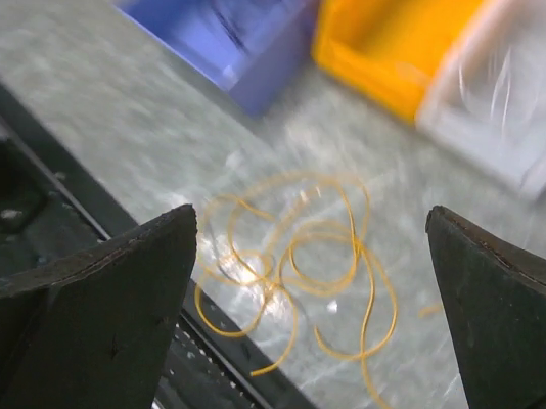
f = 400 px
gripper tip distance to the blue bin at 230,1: 40.9 cm.
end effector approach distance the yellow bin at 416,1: 33.6 cm.
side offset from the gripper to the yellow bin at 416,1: 10.2 cm right.
